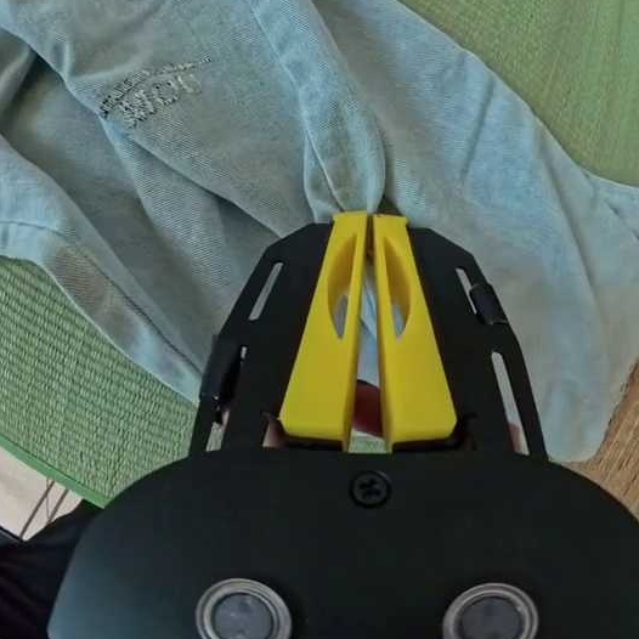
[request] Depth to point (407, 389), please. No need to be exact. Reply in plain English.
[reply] The camera is separated from point (407, 389) by 7 cm.
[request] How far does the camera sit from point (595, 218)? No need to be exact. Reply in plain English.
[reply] Point (595, 218) sits 21 cm from the camera.
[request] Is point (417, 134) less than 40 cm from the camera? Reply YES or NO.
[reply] YES
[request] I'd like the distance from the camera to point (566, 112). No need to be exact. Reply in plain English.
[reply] In camera coordinates, point (566, 112) has a depth of 19 cm.
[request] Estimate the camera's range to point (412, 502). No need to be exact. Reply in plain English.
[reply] Point (412, 502) has a depth from the camera of 5 cm.
